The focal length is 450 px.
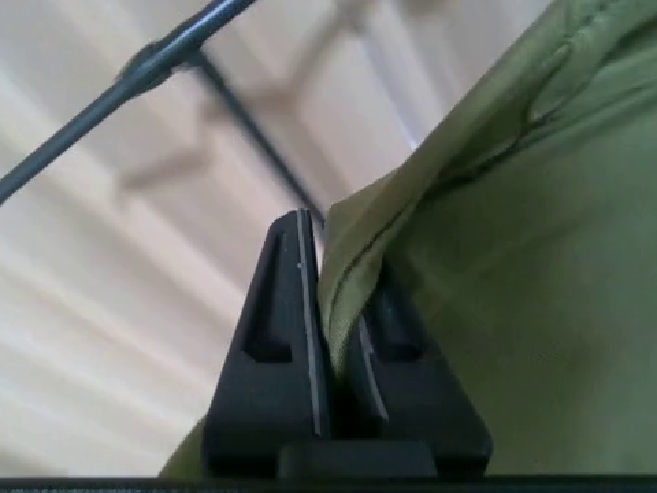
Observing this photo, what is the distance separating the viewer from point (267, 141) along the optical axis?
1.546ft

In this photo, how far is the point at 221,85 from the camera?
424 mm

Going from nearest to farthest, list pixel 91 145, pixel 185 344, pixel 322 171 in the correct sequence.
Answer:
1. pixel 91 145
2. pixel 322 171
3. pixel 185 344

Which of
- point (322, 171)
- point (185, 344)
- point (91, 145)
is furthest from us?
point (185, 344)

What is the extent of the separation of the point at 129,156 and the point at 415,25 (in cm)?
44.5

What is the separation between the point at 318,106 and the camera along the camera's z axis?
657 mm

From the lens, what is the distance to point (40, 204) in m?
0.66

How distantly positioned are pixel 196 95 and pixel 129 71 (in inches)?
7.25

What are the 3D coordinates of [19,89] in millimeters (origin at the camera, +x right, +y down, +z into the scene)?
(-375, -191, 509)

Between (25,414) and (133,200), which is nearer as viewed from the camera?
(133,200)

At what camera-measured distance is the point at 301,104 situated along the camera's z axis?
661 mm

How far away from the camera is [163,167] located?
662 millimetres

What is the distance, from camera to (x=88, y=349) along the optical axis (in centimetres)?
89.1

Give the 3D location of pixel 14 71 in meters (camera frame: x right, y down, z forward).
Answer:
(-0.374, -0.208, 0.498)

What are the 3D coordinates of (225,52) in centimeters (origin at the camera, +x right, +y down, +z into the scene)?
(-13.6, -25.3, 57.4)

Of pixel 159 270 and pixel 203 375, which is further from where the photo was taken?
pixel 203 375

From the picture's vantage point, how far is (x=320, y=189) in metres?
0.76

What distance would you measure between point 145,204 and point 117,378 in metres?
0.51

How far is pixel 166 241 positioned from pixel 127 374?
42.4 centimetres

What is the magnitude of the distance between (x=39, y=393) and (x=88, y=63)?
0.80 metres

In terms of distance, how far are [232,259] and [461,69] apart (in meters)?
0.47

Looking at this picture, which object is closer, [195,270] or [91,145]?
[91,145]

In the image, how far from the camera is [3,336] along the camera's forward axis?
32.49 inches
